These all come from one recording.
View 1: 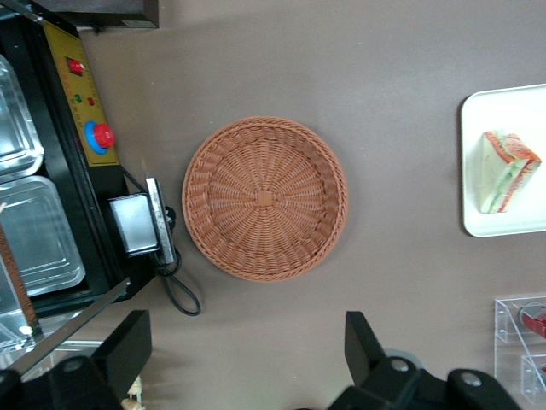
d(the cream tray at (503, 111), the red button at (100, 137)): 701 mm
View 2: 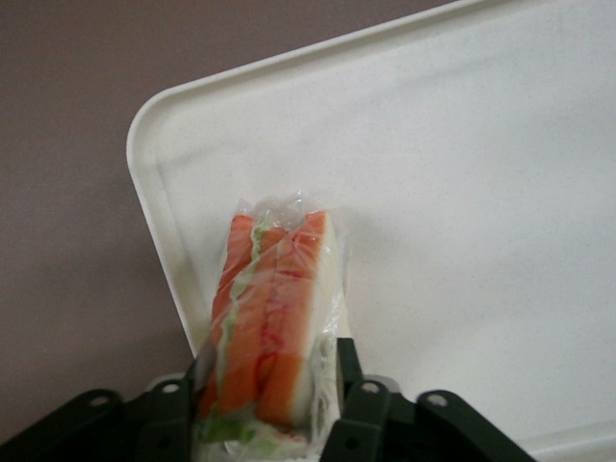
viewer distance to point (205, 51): 196 mm
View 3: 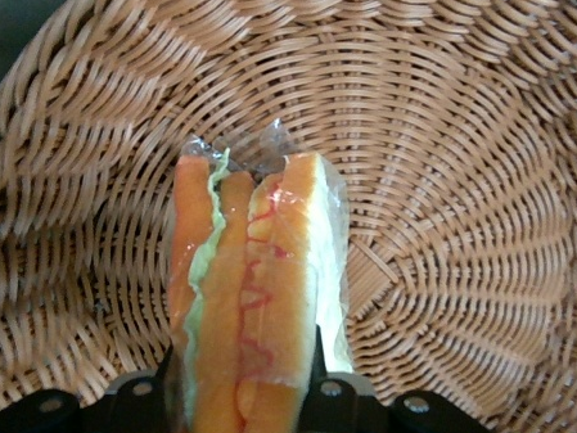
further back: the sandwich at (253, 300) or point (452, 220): point (452, 220)
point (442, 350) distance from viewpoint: 231 mm
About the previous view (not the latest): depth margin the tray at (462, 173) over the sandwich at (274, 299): 46 mm
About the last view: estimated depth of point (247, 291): 133 mm
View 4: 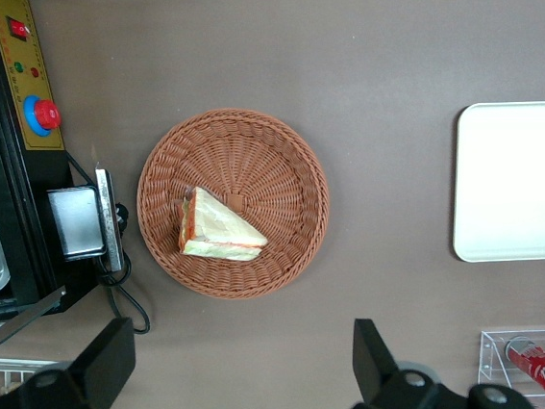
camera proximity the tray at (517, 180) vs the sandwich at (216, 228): the sandwich
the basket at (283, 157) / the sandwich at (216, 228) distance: 158 mm
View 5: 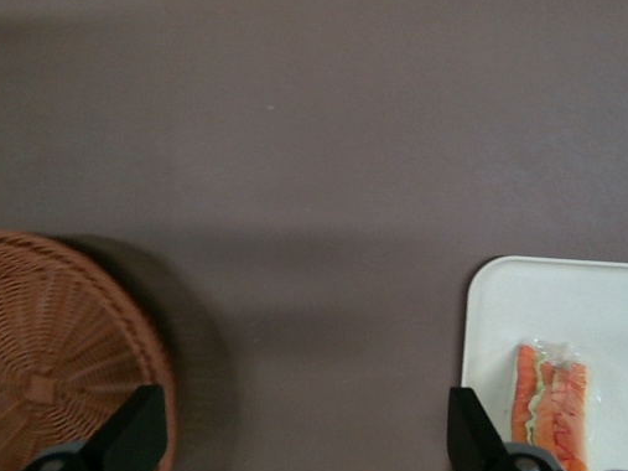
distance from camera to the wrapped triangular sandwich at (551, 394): 322 mm
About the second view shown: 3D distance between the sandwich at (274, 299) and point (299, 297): 10 mm
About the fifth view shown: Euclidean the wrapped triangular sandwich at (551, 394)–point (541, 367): 28 mm
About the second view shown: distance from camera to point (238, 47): 195 mm
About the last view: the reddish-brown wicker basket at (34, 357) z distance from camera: 444 mm
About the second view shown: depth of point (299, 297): 155 mm
